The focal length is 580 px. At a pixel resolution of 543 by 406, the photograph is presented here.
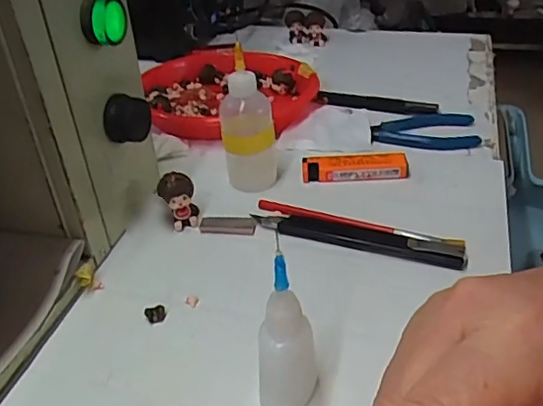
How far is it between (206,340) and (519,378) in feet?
0.642

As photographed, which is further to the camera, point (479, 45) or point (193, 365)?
point (479, 45)

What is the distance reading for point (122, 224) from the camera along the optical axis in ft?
1.316

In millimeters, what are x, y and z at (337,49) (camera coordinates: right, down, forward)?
(77, -180, 677)

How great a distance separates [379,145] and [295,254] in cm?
16.3

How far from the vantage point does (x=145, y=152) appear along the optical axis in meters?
0.426

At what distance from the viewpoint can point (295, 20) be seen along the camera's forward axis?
26.57 inches

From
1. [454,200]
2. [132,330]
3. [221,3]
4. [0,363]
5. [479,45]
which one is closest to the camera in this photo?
[0,363]

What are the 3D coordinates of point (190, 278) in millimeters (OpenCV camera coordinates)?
(-51, 48, 365)

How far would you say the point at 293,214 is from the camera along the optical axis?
15.88 inches

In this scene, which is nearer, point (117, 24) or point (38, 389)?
point (38, 389)

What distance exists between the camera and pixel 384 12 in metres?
0.842

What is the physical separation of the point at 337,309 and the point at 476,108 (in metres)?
0.290

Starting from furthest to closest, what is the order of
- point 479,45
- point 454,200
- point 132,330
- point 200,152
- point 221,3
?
point 221,3, point 479,45, point 200,152, point 454,200, point 132,330

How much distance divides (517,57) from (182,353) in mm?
1825

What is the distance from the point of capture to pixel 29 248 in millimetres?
358

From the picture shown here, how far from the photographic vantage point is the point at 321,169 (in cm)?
44.0

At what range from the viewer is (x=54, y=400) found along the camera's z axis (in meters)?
0.295

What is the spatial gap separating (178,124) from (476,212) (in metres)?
0.252

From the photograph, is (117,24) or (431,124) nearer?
(117,24)

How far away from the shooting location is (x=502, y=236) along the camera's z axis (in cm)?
42.1

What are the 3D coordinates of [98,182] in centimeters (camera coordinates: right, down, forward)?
(-11.0, -1.3, 36.7)

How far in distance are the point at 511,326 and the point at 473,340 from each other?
0.012 m
